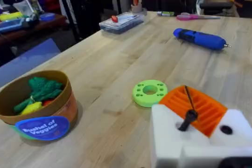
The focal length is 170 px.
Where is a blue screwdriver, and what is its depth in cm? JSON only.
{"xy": [199, 39], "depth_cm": 60.2}
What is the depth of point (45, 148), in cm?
33.9
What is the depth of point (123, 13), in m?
0.90
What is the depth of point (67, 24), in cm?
358.8
